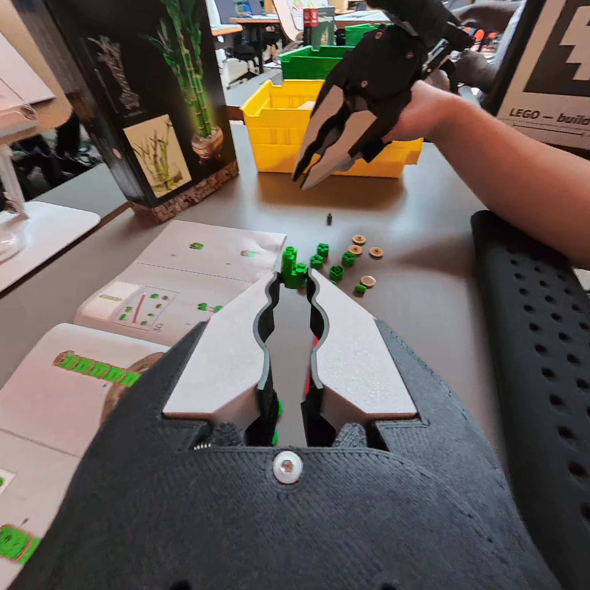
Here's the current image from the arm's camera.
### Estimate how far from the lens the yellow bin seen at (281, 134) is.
The depth is 412 millimetres.

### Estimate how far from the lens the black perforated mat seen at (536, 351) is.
The depth is 208 millimetres.

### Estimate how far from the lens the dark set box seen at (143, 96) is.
The depth is 288 millimetres.

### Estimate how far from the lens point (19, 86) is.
The depth is 260 millimetres.

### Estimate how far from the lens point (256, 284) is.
The depth is 118 millimetres.

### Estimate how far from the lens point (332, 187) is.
The depth is 431 millimetres.

